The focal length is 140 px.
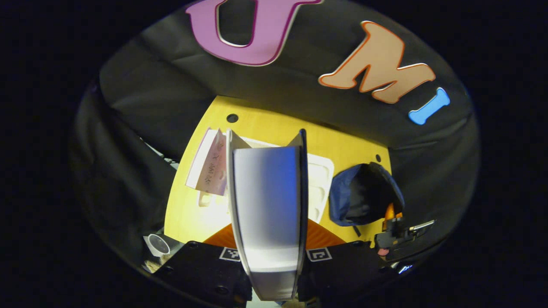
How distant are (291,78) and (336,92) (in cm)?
15.9

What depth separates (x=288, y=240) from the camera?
0.06 metres

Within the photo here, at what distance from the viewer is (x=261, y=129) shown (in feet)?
2.03

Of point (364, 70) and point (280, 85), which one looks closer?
point (364, 70)

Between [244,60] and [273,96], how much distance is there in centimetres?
21.7

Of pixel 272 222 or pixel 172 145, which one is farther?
pixel 172 145

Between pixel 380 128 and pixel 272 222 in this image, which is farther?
pixel 380 128

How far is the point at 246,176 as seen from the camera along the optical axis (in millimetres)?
69

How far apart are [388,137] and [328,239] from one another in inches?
33.07

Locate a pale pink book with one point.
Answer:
[209,164]

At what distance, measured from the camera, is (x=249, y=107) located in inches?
25.71

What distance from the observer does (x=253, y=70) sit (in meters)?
0.34

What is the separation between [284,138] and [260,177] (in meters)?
0.56

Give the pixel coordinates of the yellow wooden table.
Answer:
(188,214)

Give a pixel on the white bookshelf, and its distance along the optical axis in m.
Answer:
(321, 171), 0.394 m

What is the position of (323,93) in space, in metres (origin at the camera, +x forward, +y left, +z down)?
(0.405, -0.167, -0.233)

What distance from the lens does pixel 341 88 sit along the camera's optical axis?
13.85 inches

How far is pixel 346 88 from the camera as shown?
0.35 meters

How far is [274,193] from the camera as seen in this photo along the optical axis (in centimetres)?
6.7

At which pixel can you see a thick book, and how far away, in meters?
[268, 205], 0.066 meters

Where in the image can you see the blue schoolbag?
[365, 192]

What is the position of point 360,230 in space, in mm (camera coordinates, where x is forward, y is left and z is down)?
(484, -429, 427)
